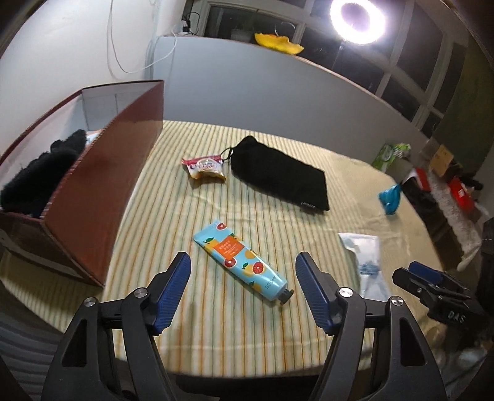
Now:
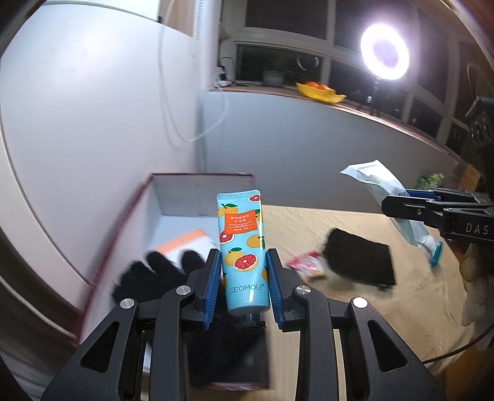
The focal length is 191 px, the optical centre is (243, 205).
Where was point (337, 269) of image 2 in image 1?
[243, 176]
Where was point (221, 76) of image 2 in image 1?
[183, 28]
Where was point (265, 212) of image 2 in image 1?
[181, 126]
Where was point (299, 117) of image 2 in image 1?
[249, 60]
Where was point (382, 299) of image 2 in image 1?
[307, 223]
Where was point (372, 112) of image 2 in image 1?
[334, 68]
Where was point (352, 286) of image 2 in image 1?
[262, 198]
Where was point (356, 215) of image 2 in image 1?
[289, 141]
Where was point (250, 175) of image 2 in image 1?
[160, 81]
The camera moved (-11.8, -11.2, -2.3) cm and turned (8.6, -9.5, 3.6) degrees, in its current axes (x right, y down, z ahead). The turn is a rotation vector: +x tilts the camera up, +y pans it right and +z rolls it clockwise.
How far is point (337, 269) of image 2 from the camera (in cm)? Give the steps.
In image 1: (243, 176)
Lens distortion: too large to triangulate
Depth ≈ 28.1 cm
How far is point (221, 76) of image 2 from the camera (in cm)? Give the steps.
In image 1: (183, 28)
Lens distortion: too large to triangulate
Depth ≈ 77.7 cm
